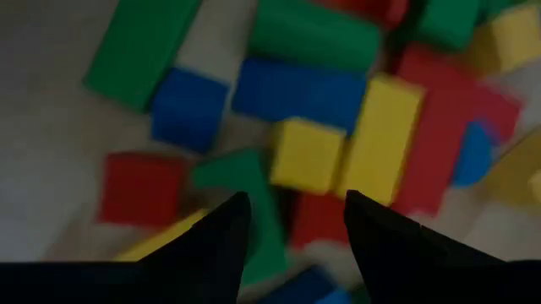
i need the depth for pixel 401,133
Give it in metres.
0.141

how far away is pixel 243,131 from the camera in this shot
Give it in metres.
0.159

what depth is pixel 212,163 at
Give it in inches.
5.2

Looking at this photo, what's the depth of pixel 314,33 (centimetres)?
13.4

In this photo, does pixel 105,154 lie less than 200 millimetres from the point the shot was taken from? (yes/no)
Yes.

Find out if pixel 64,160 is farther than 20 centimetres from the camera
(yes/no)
No.

